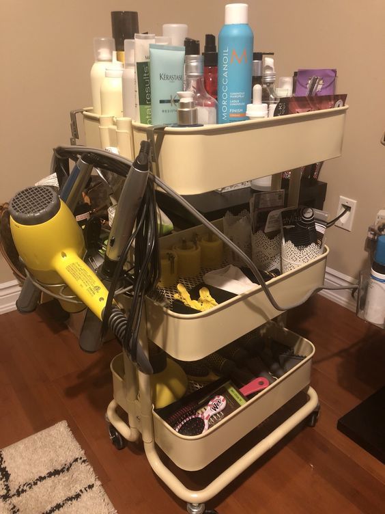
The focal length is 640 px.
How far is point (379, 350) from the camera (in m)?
2.166
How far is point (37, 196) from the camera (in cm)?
128.5
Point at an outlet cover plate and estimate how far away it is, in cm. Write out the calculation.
Pixel: (347, 215)
Endpoints: (345, 230), (347, 198)
Apparent size = sqrt((347 - 345)**2 + (230 - 198)**2) = 32 px
Actual size ~ 11.4 cm
Depth = focal length * actual size / apparent size = 640 * 11.4 / 32 = 228.0 cm
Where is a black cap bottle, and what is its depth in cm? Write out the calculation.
Pixel: (210, 66)
Endpoints: (209, 34), (214, 98)
Apparent size = sqrt((214 - 209)**2 + (98 - 34)**2) = 64 px
Actual size ~ 13.9 cm
Depth = focal length * actual size / apparent size = 640 * 13.9 / 64 = 139.0 cm
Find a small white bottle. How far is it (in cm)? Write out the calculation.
Pixel: (129, 80)
Endpoints: (128, 117), (129, 39)
Apparent size = sqrt((129 - 128)**2 + (117 - 39)**2) = 78 px
Actual size ~ 16.7 cm
Depth = focal length * actual size / apparent size = 640 * 16.7 / 78 = 137.0 cm
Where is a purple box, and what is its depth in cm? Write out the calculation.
Pixel: (315, 83)
Endpoints: (295, 85), (335, 79)
Apparent size = sqrt((335 - 295)**2 + (85 - 79)**2) = 40 px
Actual size ~ 9.4 cm
Depth = focal length * actual size / apparent size = 640 * 9.4 / 40 = 150.4 cm
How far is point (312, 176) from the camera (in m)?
2.296
